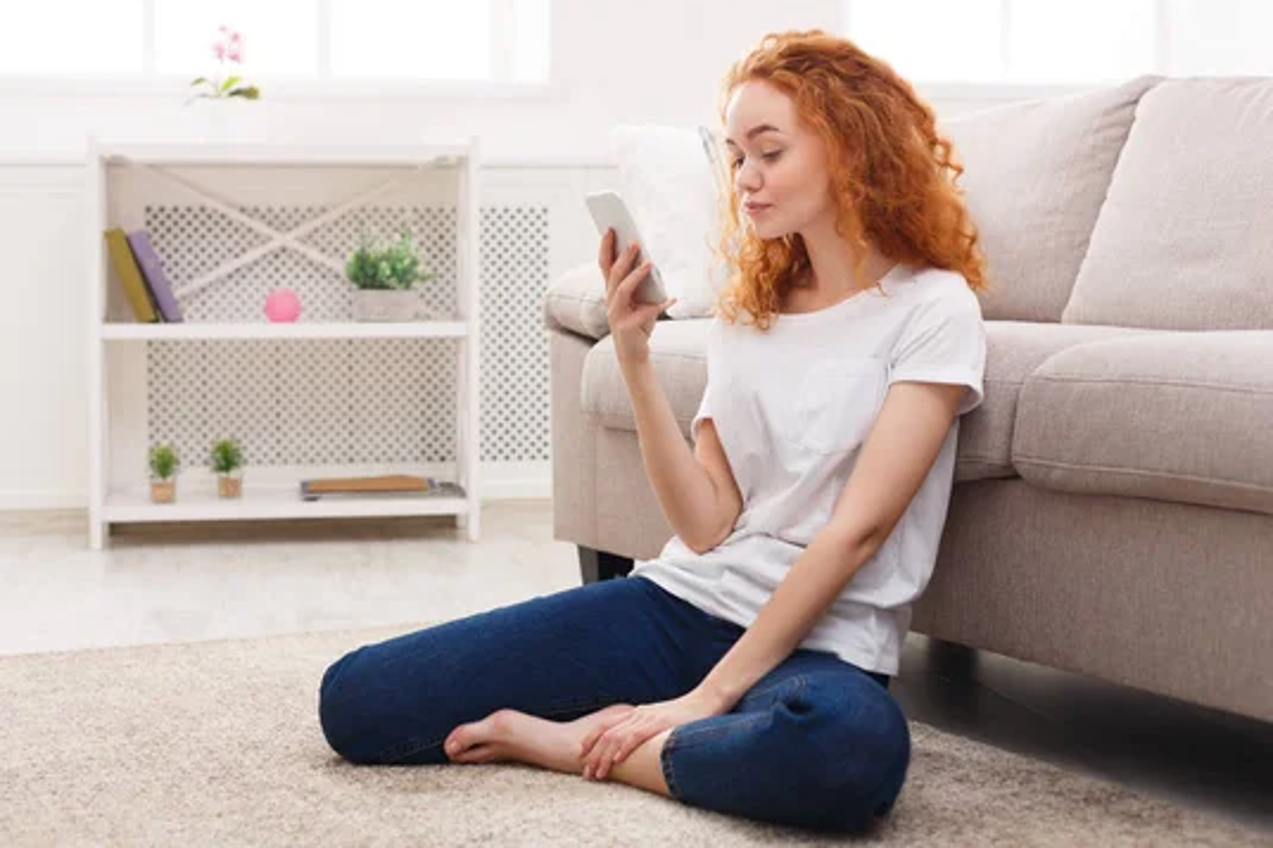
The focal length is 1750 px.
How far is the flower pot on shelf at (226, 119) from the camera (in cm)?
409.2
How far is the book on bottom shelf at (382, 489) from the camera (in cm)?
389.3
